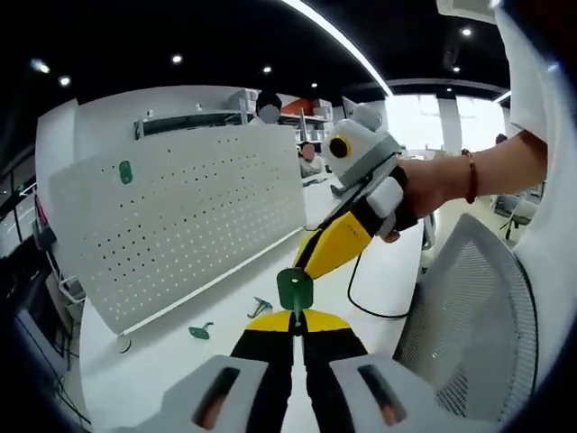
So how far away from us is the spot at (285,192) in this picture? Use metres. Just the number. 0.612
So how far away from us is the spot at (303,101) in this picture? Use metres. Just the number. 4.279
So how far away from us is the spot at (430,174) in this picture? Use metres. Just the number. 0.173
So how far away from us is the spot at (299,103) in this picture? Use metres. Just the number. 4.194
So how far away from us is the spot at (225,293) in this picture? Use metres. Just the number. 0.399
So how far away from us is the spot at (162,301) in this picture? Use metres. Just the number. 0.330
